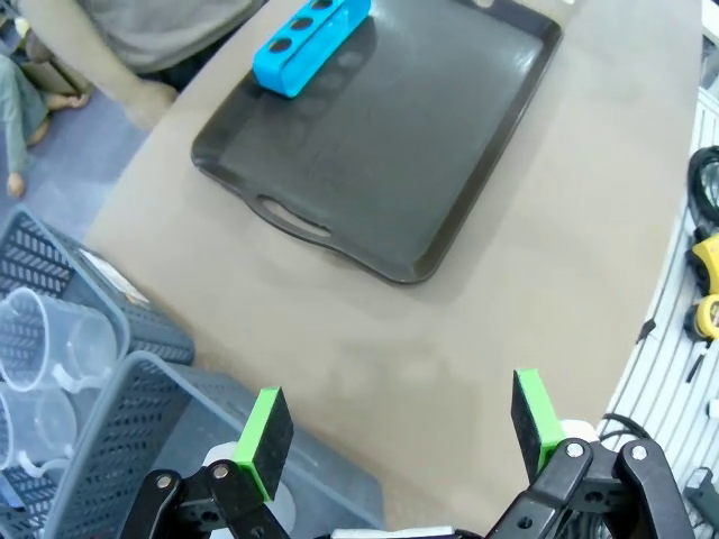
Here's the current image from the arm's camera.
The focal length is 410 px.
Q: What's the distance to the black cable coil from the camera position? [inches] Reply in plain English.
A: Around 18.9 inches.
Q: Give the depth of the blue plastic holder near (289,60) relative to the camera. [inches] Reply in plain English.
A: It's 14.8 inches away.
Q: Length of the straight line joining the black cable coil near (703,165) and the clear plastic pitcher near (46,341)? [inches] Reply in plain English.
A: 34.8 inches
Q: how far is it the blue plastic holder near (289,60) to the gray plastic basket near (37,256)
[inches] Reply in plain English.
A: Close to 13.6 inches.
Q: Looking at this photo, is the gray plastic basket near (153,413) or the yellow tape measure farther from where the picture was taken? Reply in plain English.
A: It's the yellow tape measure.
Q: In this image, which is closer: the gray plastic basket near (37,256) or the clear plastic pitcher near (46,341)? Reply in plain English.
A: Closer: the clear plastic pitcher
